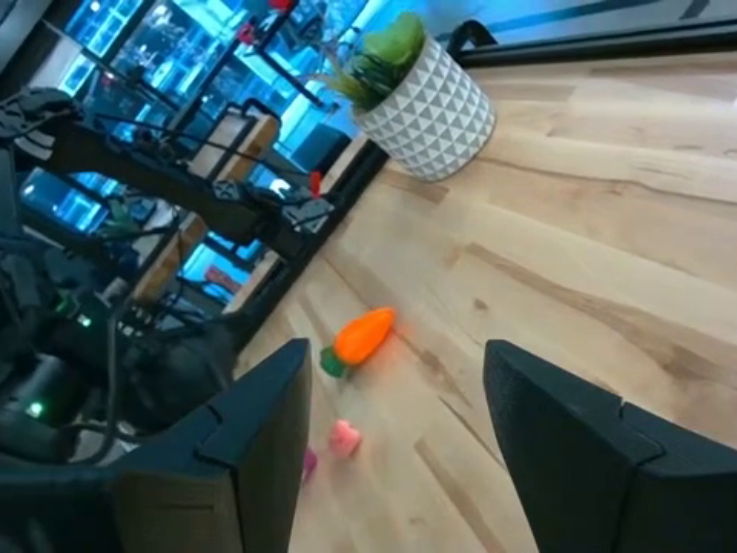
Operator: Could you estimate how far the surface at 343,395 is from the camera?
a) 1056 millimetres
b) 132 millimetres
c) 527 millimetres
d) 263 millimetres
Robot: c)
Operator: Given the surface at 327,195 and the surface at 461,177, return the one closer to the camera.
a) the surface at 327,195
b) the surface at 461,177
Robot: b)
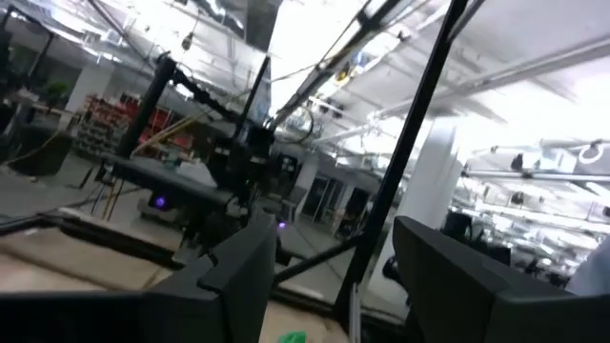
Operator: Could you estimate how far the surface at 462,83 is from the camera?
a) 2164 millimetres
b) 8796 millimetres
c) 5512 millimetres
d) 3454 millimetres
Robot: d)
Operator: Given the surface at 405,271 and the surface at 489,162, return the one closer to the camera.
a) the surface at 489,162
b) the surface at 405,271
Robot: b)
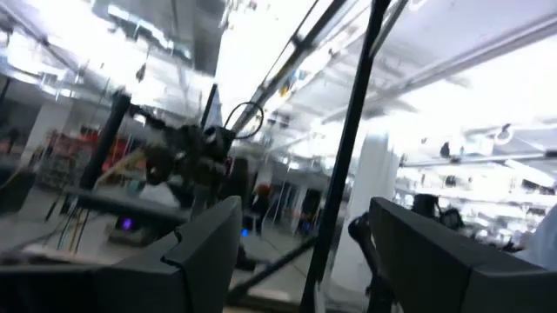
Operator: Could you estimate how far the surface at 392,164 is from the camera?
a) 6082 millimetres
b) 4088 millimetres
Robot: b)
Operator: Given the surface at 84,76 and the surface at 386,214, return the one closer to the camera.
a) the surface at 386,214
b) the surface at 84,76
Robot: a)
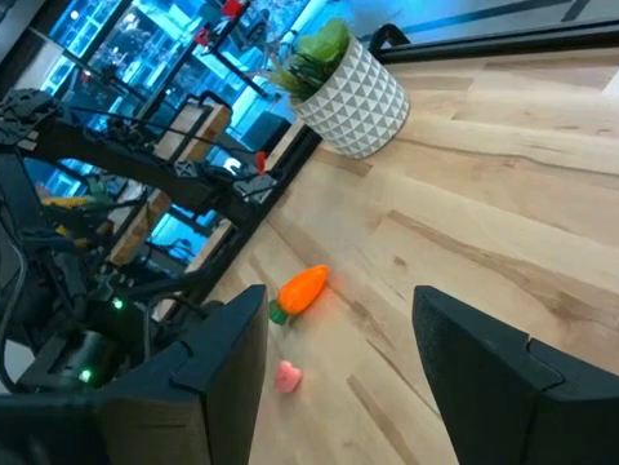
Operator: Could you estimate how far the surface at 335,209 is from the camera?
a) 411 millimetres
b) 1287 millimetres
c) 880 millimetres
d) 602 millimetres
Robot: d)
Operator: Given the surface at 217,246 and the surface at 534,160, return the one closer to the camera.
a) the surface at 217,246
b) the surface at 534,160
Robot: b)
